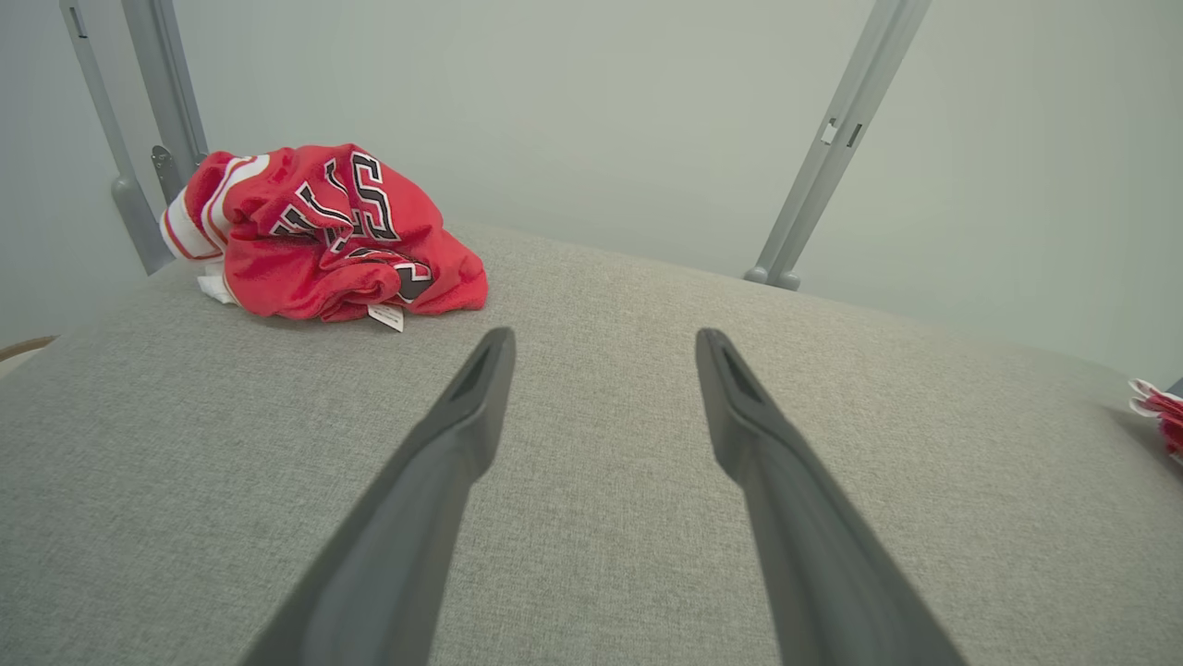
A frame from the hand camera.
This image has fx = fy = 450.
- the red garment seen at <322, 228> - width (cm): 11.0
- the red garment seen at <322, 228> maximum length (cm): 16.4
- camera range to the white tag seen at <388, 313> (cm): 29.3
